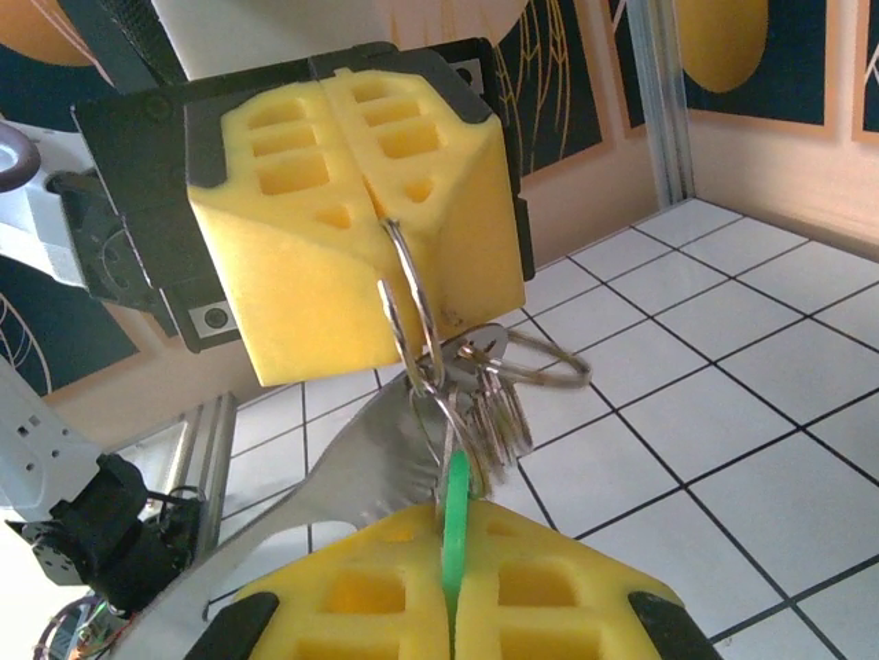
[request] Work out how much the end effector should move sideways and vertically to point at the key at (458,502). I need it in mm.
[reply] 1 mm to the right; 18 mm up
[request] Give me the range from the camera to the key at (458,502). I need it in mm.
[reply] Roughly 75 mm
